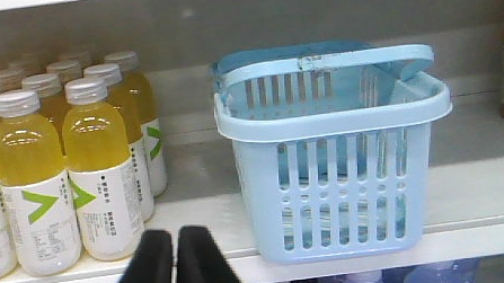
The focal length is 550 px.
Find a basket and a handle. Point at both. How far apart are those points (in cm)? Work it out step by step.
Basket: at (328, 130), depth ≈ 45.0 cm
Handle: at (386, 60), depth ≈ 45.2 cm
Offset in the image plane ≈ 7.3 cm
Depth offset = 45.2 - 45.0 = 0.2 cm
Distance = sqrt(offset in the image plane^2 + depth offset^2) = sqrt(7.3^2 + 0.2^2) = 7.3 cm
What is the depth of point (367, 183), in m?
0.484
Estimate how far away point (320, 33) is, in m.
0.837
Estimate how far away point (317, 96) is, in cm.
70.6
